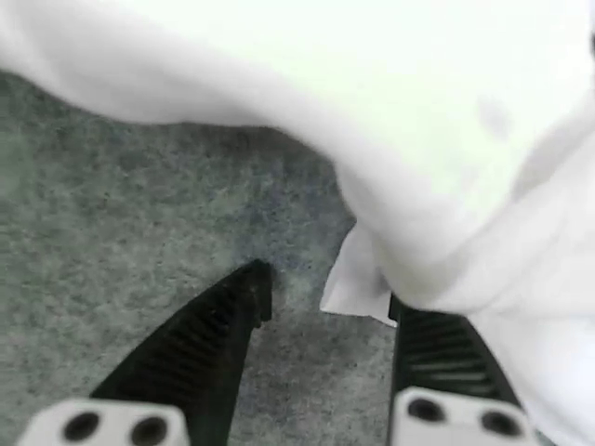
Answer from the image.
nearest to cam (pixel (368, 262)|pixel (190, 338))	Pixel (190, 338).
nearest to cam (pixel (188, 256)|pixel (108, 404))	Pixel (108, 404).
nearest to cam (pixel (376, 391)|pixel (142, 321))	Pixel (142, 321).
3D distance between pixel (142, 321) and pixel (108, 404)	5 cm.
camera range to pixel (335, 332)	13 cm.
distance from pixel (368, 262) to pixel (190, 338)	5 cm.
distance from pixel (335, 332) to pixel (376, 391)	3 cm.
